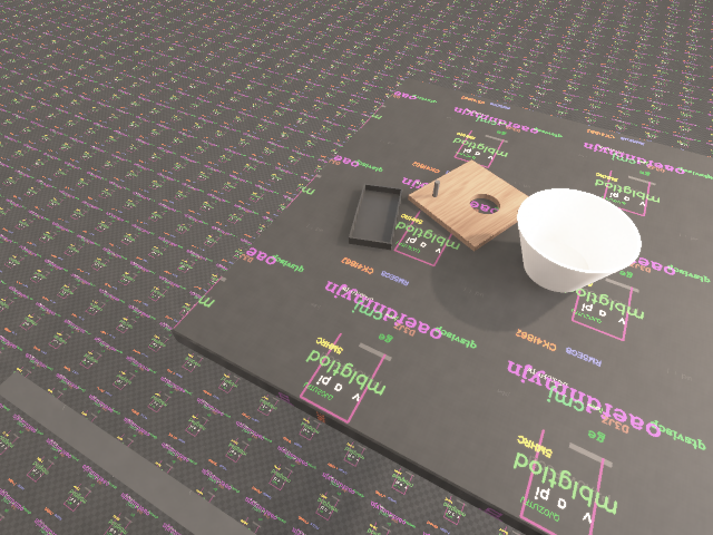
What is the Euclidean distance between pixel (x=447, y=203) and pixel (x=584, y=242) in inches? 7.6
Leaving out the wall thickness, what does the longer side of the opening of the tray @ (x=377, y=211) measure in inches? 4.4
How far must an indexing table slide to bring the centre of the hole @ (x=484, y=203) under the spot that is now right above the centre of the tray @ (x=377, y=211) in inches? 6.4
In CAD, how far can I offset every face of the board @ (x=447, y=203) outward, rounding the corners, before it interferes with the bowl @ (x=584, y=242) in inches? 1.6
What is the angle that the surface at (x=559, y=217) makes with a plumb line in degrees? 21
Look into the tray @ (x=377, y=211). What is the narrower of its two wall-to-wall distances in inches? 2.2
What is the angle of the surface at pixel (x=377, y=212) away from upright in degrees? 90
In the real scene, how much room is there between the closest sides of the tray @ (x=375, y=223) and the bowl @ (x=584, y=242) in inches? 6.4
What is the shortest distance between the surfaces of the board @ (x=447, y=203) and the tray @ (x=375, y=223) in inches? 0.4
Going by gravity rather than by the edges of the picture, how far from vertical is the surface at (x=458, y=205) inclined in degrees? 90
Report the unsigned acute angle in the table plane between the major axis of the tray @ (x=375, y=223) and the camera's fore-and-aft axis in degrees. 11
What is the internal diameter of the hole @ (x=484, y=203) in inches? 1.8
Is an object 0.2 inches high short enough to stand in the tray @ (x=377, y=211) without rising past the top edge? Yes.
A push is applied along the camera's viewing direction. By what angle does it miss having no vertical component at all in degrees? 51
